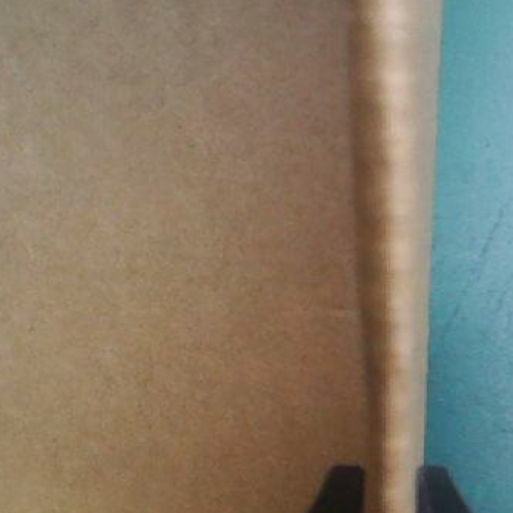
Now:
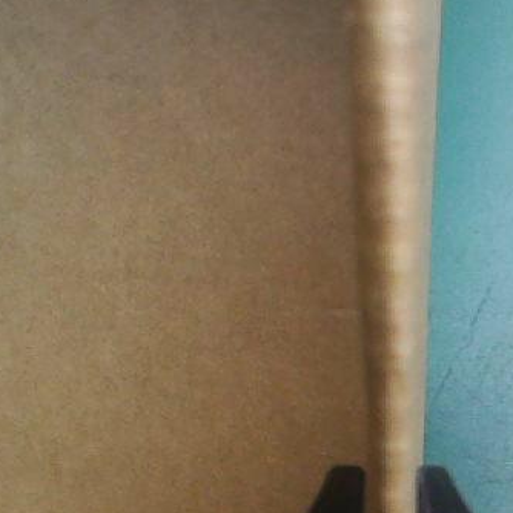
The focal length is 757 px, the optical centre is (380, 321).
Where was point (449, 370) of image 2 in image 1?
[456, 307]
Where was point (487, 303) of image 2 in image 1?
[500, 228]
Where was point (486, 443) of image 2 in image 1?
[498, 388]
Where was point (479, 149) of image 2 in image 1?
[490, 46]
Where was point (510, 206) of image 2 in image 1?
out of view
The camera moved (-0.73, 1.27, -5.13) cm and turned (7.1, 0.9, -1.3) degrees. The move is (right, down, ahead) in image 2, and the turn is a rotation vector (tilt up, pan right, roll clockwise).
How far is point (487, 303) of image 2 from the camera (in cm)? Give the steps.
In image 1: (500, 228)
Lens distortion: small
With the camera's turn undone = (500, 228) rotated by (-7.1, -0.9, 1.3) degrees = (488, 325)
Disparity in y = 325 - 303 = 22 px
Pixels from centre = 325 - 321 = 4 px
Depth = (focal length * move down - pixels from centre * move ahead) / disparity = (757 * 1.27 - 4 * (-5.13)) / 22 = (961.39 - (-20.52)) / 22 = 981.91 / 22 = 44.6 cm
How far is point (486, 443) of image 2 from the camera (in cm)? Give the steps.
In image 1: (498, 388)
Lens distortion: small
With the camera's turn undone = (498, 388) rotated by (-7.1, -0.9, 1.3) degrees = (485, 486)
Disparity in y = 486 - 443 = 43 px
Pixels from centre = 486 - 321 = 165 px
Depth = (focal length * move down - pixels from centre * move ahead) / disparity = (757 * 1.27 - 165 * (-5.13)) / 43 = (961.39 - (-846.45)) / 43 = 1807.84 / 43 = 42.0 cm
